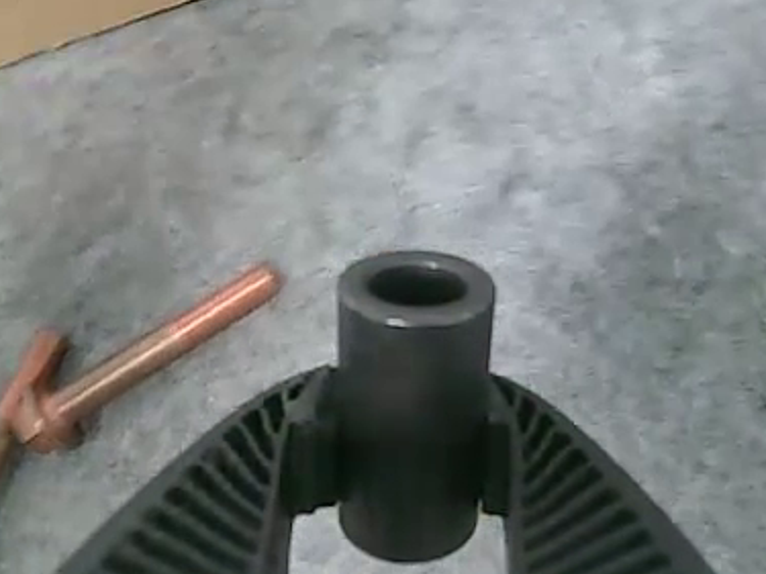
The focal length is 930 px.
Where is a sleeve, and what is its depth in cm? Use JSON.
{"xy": [413, 368], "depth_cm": 11.1}
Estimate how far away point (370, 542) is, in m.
0.125
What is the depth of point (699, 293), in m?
0.218
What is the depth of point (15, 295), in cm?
26.5
